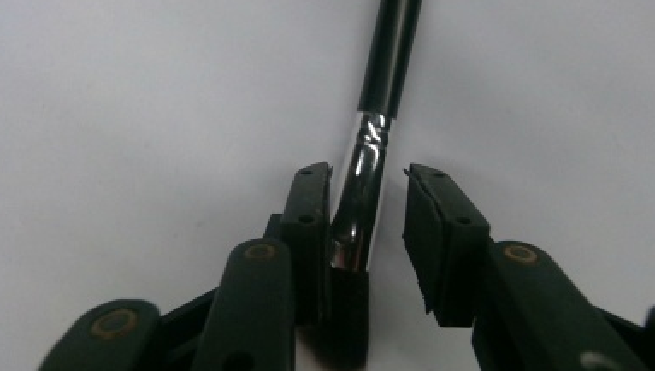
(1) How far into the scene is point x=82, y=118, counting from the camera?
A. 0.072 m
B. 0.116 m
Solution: B
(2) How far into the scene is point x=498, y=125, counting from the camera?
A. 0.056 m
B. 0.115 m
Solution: B
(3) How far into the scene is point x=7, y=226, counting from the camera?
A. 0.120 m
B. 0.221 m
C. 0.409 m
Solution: A
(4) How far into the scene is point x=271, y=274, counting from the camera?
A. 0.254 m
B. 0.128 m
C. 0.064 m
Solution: C
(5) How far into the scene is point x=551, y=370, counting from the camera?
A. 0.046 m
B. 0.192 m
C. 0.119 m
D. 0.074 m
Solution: A
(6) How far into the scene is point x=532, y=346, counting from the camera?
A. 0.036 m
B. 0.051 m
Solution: B
